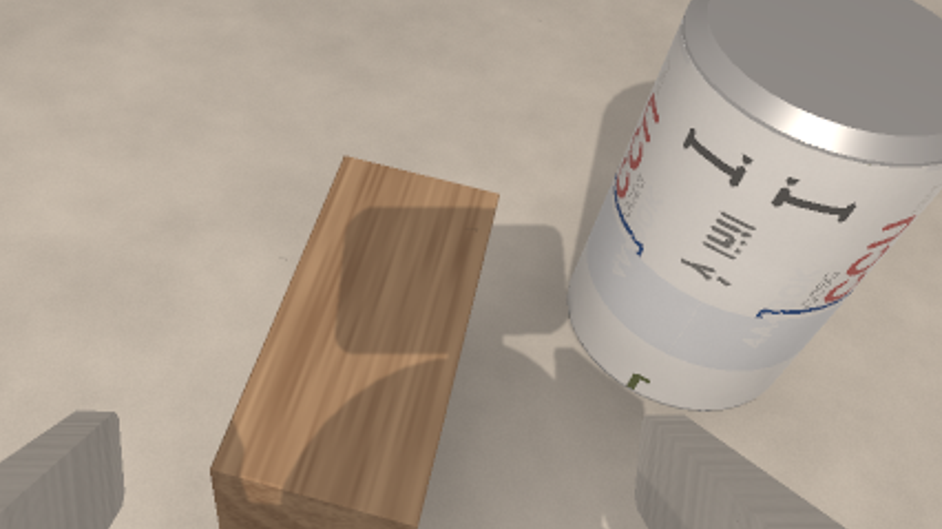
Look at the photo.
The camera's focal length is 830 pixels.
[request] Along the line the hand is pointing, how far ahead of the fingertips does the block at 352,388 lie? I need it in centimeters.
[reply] 5.7 cm.
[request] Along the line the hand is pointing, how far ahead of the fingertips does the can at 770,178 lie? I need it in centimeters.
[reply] 7.1 cm.
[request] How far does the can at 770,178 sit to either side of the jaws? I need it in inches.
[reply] Right by 3.5 in.
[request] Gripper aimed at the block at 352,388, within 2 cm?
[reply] Yes.
